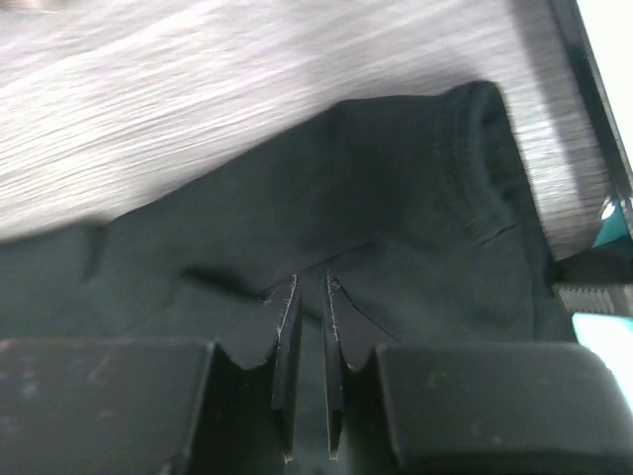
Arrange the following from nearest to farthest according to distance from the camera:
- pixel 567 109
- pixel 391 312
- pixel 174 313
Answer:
pixel 567 109
pixel 391 312
pixel 174 313

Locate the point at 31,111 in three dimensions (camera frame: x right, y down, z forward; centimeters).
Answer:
(-13.2, -5.8, 17.6)

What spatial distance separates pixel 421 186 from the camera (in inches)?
5.61

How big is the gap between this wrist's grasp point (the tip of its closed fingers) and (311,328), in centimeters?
4.5

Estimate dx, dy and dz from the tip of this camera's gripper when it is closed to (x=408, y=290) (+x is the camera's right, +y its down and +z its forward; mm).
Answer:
(42, 5, 16)

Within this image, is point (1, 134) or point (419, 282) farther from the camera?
point (1, 134)

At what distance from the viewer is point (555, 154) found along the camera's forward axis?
0.13 meters

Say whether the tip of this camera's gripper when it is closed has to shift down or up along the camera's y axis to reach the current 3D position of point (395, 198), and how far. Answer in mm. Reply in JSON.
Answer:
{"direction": "up", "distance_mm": 33}

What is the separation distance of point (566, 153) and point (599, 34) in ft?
0.14

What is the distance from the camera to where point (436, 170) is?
0.452 ft

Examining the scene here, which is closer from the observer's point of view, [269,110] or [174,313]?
[269,110]

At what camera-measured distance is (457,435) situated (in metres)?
0.03

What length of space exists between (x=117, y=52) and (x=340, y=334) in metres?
0.15

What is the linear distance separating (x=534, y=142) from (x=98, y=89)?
0.17m

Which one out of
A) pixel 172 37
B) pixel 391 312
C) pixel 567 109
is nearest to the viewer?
pixel 567 109

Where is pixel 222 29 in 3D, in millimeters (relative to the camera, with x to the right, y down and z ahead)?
(-35, -77, 142)

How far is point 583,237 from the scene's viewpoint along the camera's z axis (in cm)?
14.0

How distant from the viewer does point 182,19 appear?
5.66 inches

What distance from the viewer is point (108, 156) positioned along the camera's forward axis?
0.579 ft

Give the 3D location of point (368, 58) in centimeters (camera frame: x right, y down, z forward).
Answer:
(1.8, -6.2, 13.4)

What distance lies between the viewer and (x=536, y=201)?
0.458 ft

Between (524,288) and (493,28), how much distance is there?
93mm

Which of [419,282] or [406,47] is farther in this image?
[419,282]

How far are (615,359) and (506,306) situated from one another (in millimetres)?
50

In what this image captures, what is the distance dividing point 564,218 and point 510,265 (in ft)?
0.08

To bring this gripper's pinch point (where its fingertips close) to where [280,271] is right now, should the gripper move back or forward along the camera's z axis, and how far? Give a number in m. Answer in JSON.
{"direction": "forward", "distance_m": 0.028}

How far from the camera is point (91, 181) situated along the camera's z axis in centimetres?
18.4
